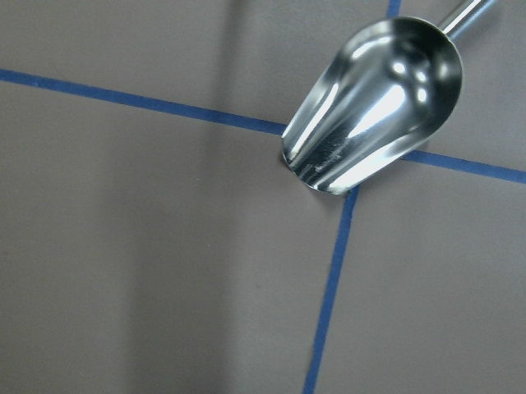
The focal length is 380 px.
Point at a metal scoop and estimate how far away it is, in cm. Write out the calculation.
Location: (370, 107)
Edge pixels: (344, 45), (436, 131)
Size in pixels = √((436 − 344)² + (131 − 45)²) = 126 px
Actual size ≈ 9.8 cm
Depth = focal length × actual size / size in pixels = 380 × 9.8 / 126 = 29.6 cm
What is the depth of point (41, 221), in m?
0.337
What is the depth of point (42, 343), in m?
0.342
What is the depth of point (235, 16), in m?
0.327
